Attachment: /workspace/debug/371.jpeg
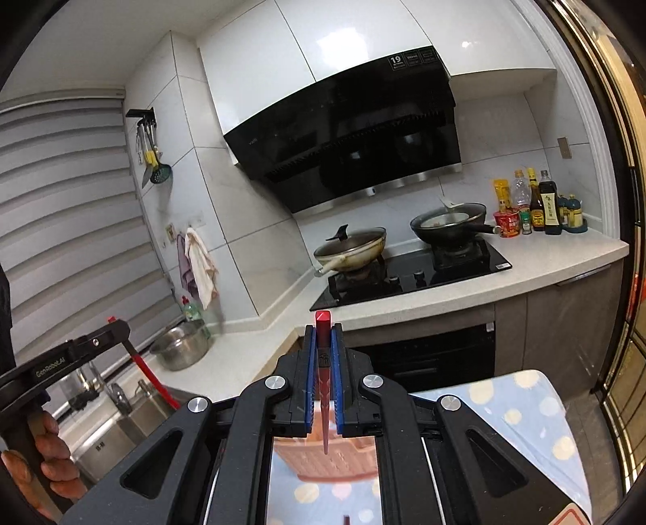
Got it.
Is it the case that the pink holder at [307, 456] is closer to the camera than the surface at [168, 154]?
Yes
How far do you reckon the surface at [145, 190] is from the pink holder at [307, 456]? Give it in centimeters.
Approx. 123.0 centimeters
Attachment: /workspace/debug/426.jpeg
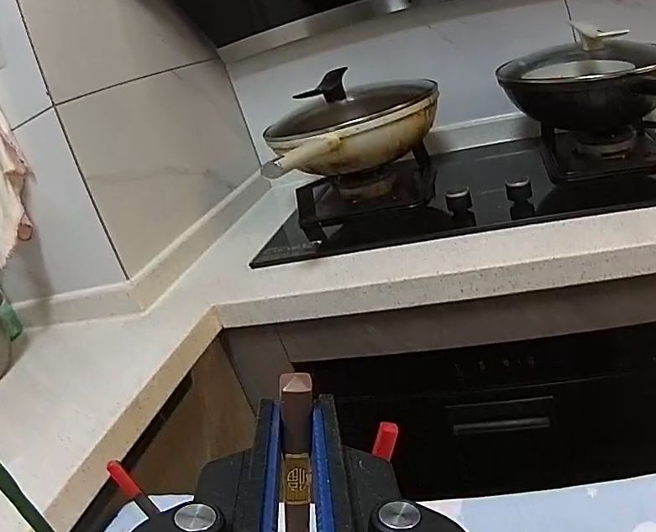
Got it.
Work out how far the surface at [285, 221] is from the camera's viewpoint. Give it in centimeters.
Approx. 96.3 centimeters
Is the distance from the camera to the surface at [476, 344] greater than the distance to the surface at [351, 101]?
No
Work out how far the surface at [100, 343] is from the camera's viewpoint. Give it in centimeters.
Approx. 73.6 centimeters
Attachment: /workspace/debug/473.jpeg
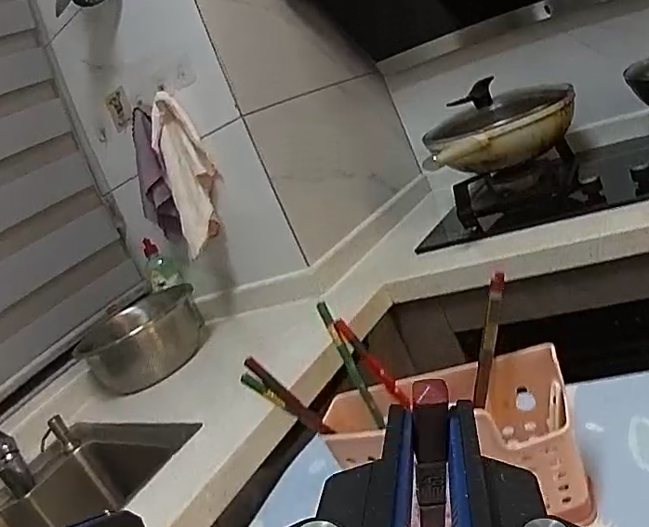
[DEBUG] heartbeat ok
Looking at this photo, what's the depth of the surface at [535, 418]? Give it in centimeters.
Approx. 42.8 centimeters
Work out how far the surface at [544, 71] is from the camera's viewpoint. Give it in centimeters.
Approx. 123.1 centimeters
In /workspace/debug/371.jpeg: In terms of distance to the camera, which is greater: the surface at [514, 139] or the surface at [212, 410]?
The surface at [514, 139]
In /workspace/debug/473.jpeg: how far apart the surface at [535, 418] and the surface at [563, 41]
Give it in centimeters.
Approx. 105.4 centimeters
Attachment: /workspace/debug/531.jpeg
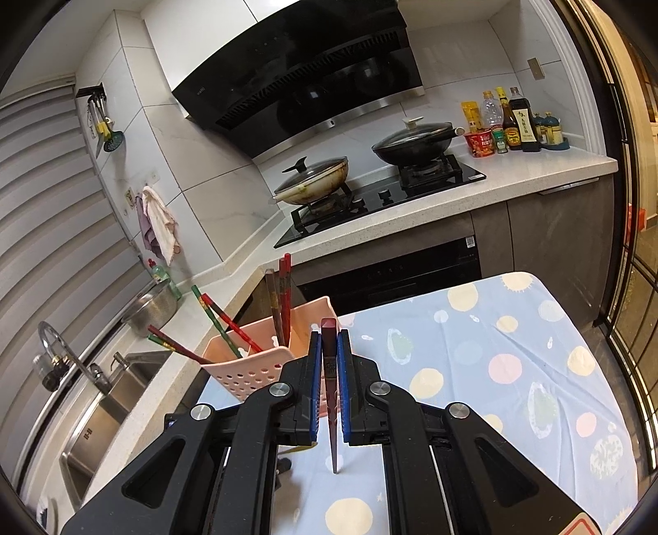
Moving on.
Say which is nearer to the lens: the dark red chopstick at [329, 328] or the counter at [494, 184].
The dark red chopstick
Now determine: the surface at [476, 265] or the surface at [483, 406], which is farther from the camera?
The surface at [476, 265]
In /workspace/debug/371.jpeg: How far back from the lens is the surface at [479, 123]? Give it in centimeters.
Approx. 88.0 centimeters
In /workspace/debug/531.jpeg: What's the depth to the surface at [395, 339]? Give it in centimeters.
Approx. 38.4 centimeters
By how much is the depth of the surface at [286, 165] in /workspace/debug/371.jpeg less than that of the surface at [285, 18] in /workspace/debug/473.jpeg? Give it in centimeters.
15.9 centimeters
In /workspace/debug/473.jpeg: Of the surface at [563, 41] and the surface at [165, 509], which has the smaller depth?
The surface at [165, 509]
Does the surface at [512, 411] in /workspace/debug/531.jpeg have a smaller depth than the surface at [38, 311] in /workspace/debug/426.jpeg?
Yes
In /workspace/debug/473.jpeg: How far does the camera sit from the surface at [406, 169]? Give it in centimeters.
Approx. 144.7 centimeters
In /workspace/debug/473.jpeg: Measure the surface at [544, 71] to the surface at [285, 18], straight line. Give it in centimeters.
Approx. 60.6 centimeters
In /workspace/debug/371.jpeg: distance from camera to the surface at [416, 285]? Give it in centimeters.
Approx. 81.6 centimeters
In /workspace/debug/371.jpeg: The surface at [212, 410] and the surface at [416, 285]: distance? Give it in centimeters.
Approx. 83.0 centimeters
